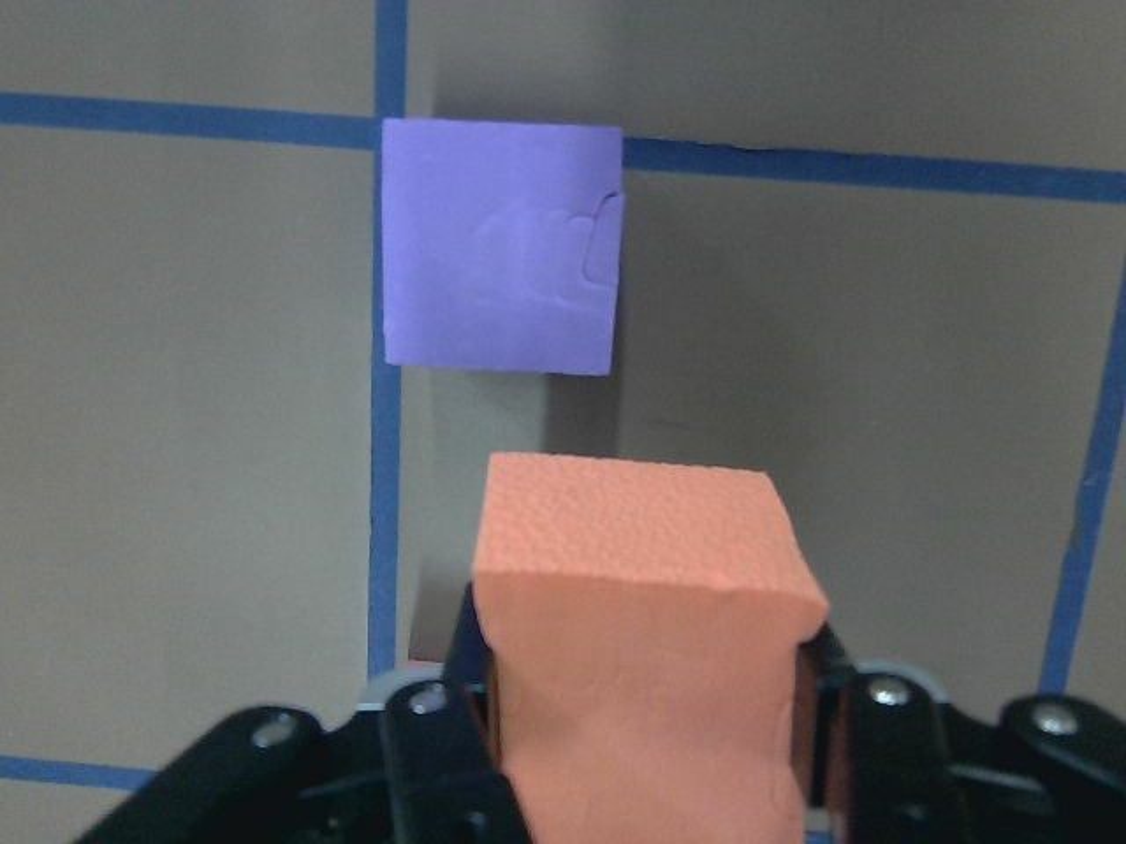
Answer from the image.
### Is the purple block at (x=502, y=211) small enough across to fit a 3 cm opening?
no

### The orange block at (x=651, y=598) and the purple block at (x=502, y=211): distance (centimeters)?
11.6 cm

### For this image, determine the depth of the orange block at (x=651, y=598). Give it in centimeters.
13.4 cm

